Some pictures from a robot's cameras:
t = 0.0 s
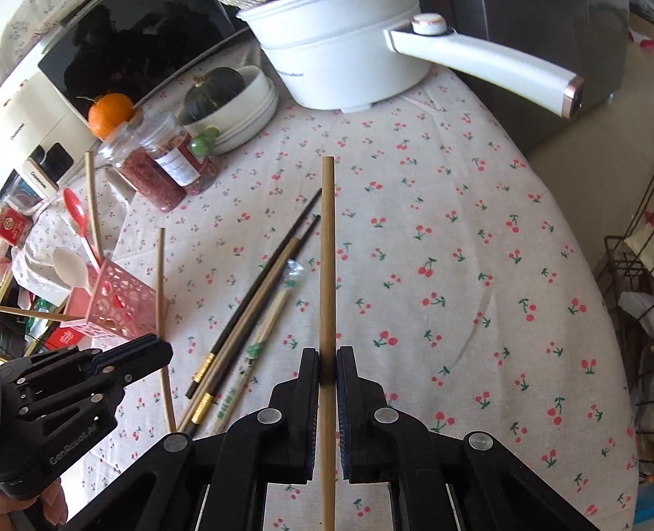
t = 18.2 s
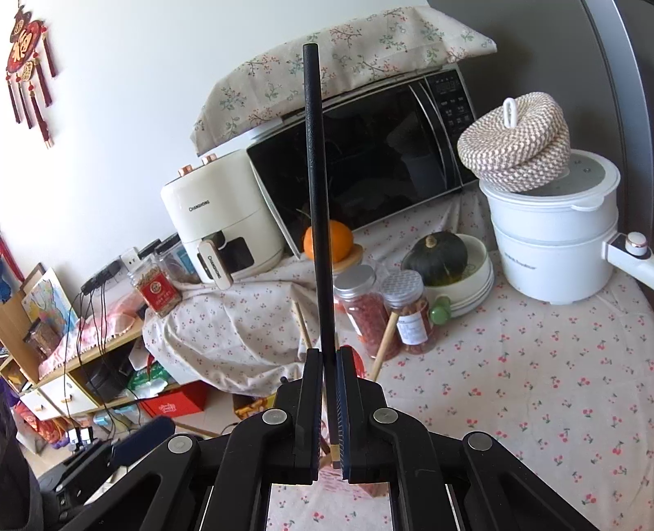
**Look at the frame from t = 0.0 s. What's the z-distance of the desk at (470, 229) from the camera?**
0.235 m.

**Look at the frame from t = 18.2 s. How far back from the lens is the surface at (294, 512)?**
0.289 m.

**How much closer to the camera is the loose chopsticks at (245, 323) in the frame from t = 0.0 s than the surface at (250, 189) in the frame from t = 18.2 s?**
0.397 m.

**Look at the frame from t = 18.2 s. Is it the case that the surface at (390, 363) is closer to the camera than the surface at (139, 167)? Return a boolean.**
True

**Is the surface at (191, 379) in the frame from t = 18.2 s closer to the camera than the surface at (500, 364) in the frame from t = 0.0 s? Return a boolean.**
False

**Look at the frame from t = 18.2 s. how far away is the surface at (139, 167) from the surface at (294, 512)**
1.005 m.

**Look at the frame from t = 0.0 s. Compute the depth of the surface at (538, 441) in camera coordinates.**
0.139 m.

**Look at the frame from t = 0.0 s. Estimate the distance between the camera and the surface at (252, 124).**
0.381 m.

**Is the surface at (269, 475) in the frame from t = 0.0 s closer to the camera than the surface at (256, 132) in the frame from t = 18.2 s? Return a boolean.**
True

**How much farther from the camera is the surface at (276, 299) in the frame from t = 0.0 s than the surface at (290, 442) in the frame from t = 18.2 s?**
0.194 m.

